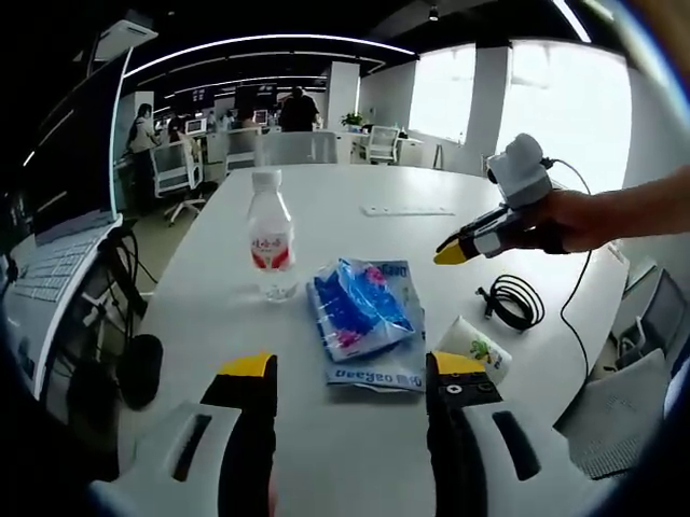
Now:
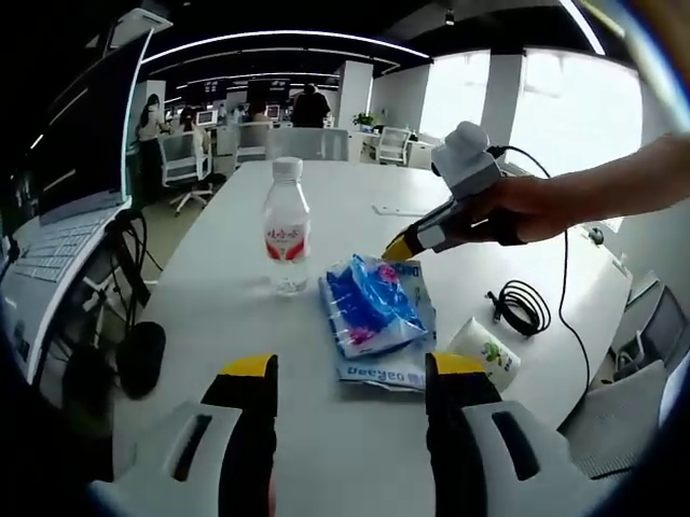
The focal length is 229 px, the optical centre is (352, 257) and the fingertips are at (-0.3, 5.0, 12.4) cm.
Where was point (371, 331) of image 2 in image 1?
[359, 333]
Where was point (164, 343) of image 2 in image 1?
[161, 354]
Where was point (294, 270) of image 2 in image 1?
[282, 277]
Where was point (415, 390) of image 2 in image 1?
[404, 391]
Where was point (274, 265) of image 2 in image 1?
[262, 273]
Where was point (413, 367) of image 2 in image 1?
[401, 368]
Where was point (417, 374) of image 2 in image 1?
[406, 375]
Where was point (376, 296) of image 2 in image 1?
[363, 299]
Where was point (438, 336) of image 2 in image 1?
[427, 336]
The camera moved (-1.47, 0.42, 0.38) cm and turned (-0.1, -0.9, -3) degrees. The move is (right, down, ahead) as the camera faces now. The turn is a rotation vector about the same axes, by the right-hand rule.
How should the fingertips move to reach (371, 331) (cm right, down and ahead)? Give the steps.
Same point in image 1: (359, 333)
Lens distortion: too large to triangulate
Depth ≈ 22.8 cm
Right of the camera ≈ 2.1 cm
Down from the camera ≈ 7.7 cm
From the fingertips = (right, down, depth) - fingertips = (2.1, 7.7, 22.8) - (-0.3, 5.0, 12.4) = (2.4, 2.7, 10.4) cm
If I closed now, would that point be between the fingertips? no
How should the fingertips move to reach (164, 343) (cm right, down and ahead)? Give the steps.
Same point in image 1: (161, 354)
Lens distortion: too large to triangulate
Depth ≈ 18.9 cm
Right of the camera ≈ -22.5 cm
Down from the camera ≈ 10.3 cm
From the fingertips = (right, down, depth) - fingertips = (-22.5, 10.3, 18.9) - (-0.3, 5.0, 12.4) = (-22.2, 5.3, 6.5) cm
If I closed now, would that point be between the fingertips? no
